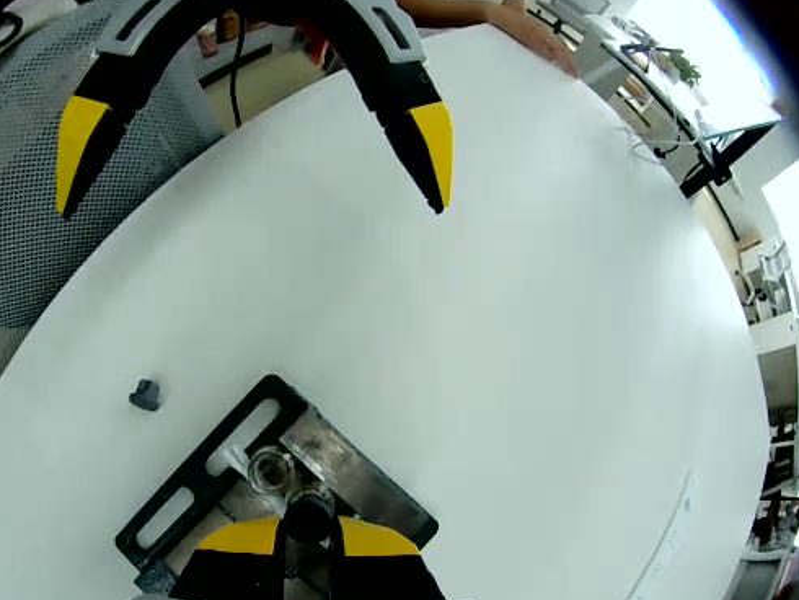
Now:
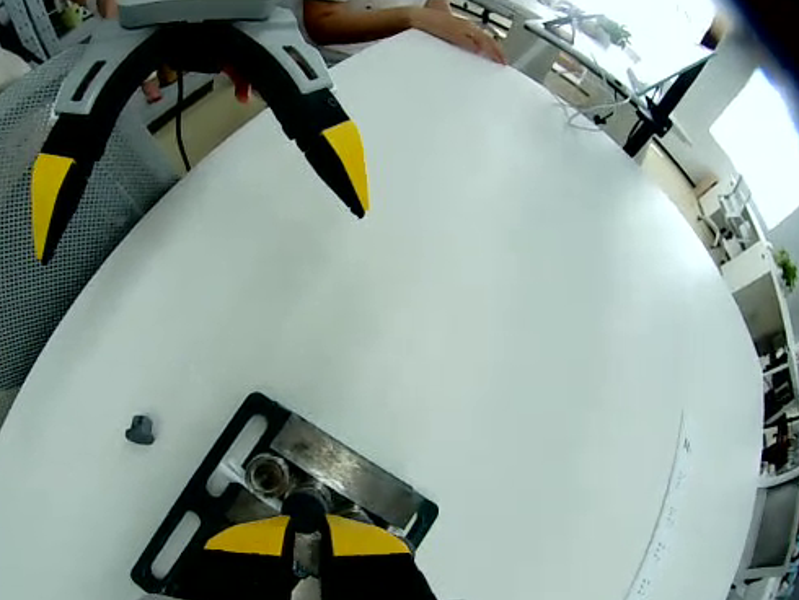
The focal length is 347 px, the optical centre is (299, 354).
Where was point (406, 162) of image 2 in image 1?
[466, 158]
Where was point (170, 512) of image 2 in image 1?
[164, 485]
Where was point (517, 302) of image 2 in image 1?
[555, 327]
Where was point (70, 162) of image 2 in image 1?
[105, 108]
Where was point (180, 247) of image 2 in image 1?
[216, 207]
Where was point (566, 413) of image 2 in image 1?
[580, 451]
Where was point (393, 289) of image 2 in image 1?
[434, 290]
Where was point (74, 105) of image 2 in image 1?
[117, 44]
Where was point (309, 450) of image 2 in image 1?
[319, 450]
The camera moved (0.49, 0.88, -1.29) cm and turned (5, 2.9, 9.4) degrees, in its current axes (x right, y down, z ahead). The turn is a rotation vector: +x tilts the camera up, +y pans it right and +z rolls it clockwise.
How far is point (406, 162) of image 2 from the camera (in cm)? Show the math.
Same point in image 1: (466, 158)
Lens distortion: too large to triangulate
Depth by eye ≈ 26.4 cm
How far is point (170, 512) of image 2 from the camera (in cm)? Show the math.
Same point in image 1: (164, 485)
Lens distortion: too large to triangulate
Depth by eye ≈ 18.4 cm
